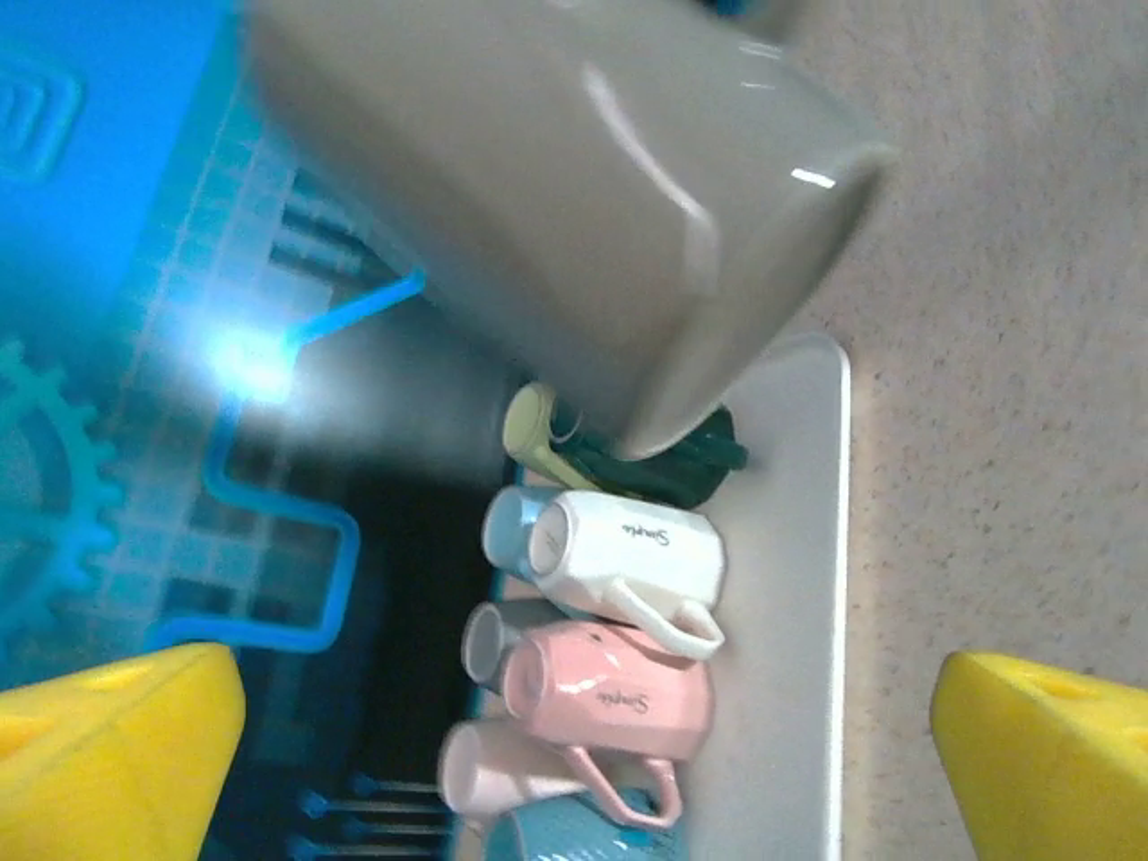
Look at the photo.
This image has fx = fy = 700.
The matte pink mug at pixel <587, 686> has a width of 9 centimeters.
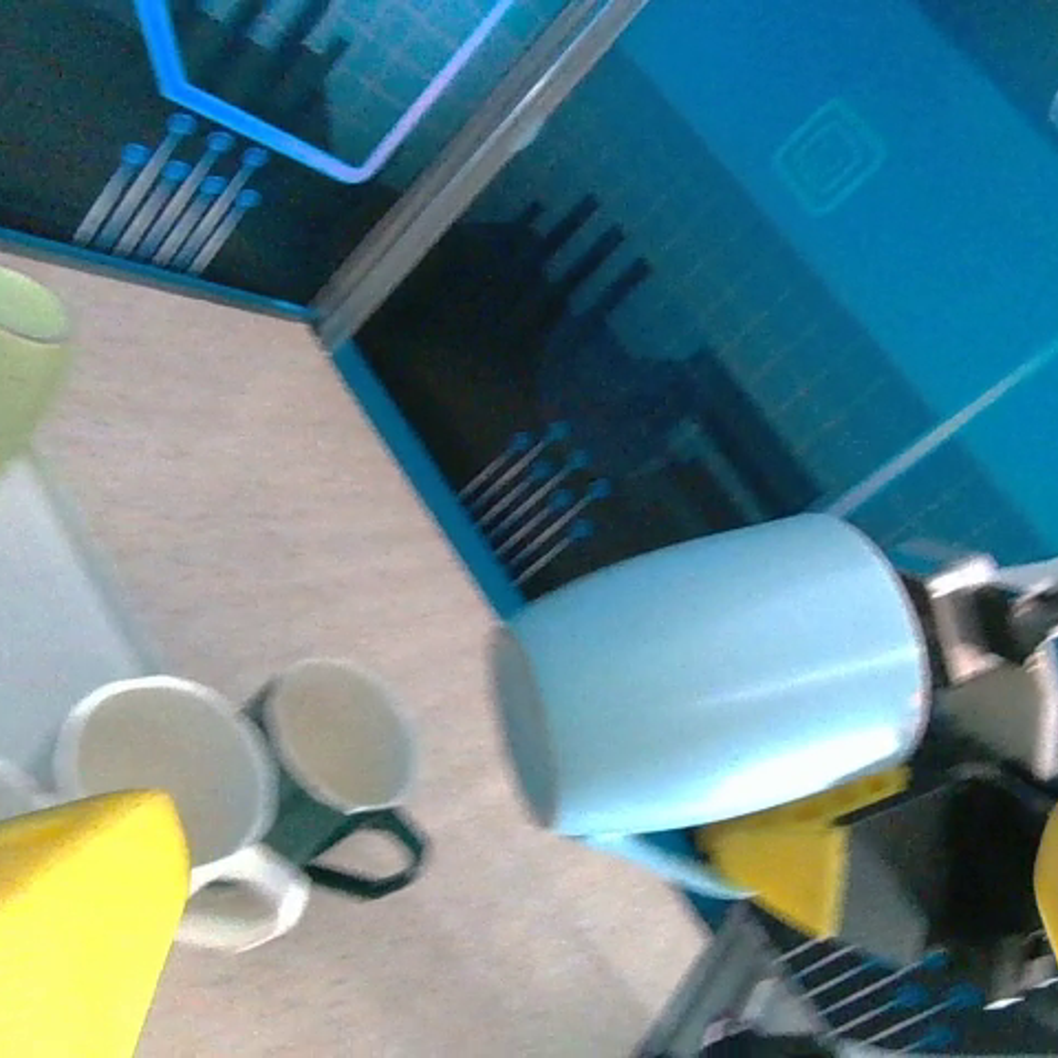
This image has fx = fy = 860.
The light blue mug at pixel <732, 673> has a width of 7 centimeters.
